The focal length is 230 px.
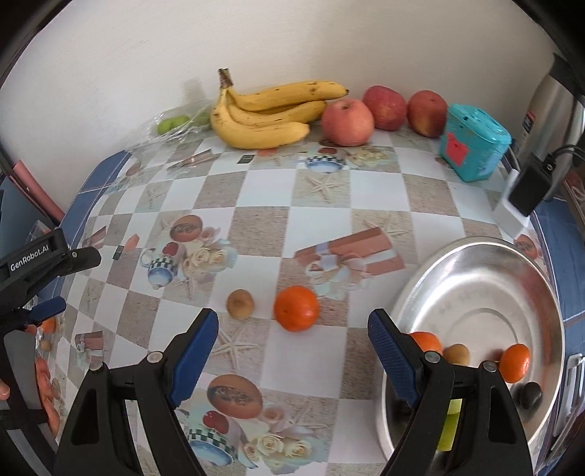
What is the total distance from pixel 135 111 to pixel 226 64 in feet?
0.948

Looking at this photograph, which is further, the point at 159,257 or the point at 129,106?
the point at 129,106

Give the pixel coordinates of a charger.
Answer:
(527, 190)

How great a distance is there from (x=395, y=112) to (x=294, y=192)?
0.203 meters

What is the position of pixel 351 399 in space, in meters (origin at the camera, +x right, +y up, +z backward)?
(0.048, -0.118, -0.147)

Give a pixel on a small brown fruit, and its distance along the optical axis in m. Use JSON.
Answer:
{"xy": [240, 303], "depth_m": 0.182}

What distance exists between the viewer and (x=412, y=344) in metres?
0.077

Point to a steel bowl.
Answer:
(486,271)

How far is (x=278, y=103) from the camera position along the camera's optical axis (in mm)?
298

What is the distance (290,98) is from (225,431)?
1.388ft

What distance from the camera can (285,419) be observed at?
0.479 feet

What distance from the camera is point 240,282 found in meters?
0.214

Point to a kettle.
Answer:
[556,106]

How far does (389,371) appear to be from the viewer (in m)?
0.081

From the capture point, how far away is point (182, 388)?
63 millimetres

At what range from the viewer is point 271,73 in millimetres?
313

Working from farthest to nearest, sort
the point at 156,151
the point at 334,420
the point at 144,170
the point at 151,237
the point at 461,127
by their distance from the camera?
the point at 156,151, the point at 144,170, the point at 151,237, the point at 461,127, the point at 334,420

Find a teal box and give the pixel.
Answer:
[472, 141]

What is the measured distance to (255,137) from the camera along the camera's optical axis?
289mm

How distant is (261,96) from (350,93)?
0.542 feet

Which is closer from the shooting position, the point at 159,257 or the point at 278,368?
the point at 278,368

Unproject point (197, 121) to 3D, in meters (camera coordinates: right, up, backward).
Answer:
(-0.167, 0.233, -0.328)
